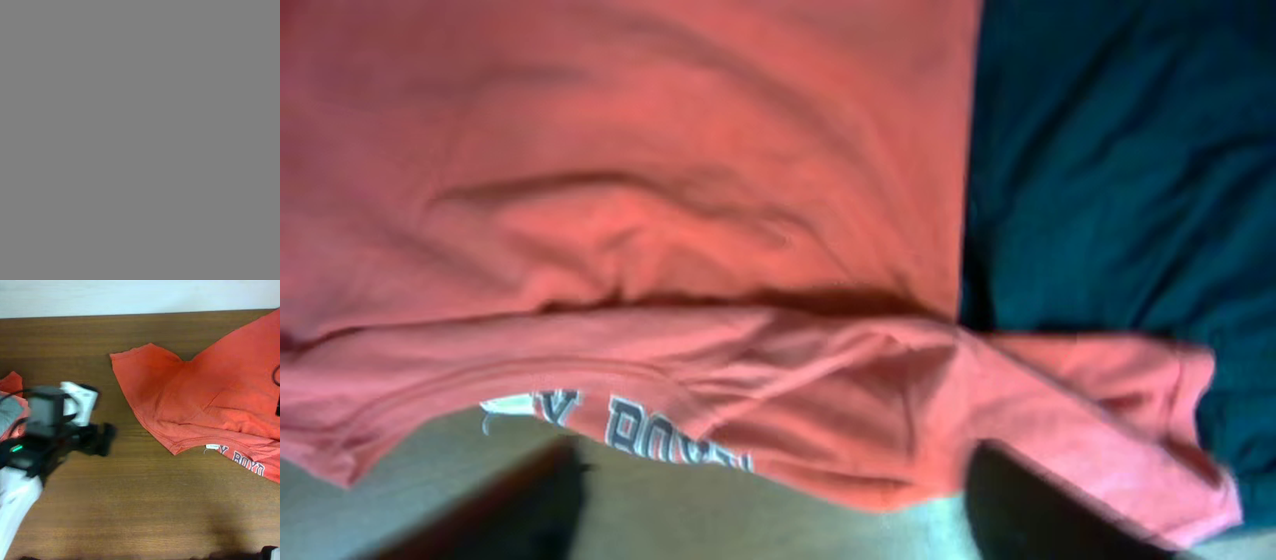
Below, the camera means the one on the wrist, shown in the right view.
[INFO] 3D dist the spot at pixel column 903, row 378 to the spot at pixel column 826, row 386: 4.2 cm.
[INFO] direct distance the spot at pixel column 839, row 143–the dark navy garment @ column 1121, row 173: 16.0 cm.
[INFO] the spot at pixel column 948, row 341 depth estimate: 27.0 cm.
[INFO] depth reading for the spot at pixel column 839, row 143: 28.6 cm.
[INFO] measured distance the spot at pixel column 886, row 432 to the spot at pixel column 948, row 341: 5.9 cm.
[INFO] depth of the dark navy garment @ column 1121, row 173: 28.2 cm.
